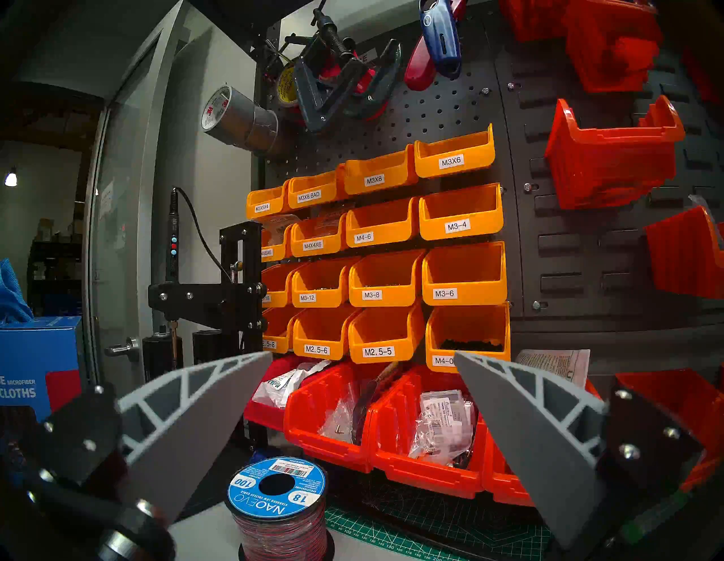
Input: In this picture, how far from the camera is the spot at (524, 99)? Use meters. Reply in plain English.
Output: The camera is separated from the spot at (524, 99) by 0.329 m.
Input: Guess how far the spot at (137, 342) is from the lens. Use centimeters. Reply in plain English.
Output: Seen from the camera, the spot at (137, 342) lies at a depth of 78.7 cm.
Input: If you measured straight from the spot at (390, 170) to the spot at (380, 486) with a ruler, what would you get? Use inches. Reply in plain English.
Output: In the real scene, the spot at (390, 170) and the spot at (380, 486) are separated by 16.0 in, point to point.
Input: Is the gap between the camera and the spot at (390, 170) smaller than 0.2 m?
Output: no
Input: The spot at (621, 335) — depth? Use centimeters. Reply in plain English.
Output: The distance between the lens and the spot at (621, 335) is 28.1 cm.
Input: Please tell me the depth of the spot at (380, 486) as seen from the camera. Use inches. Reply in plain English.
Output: Measured from the camera, the spot at (380, 486) is 13.1 in away.
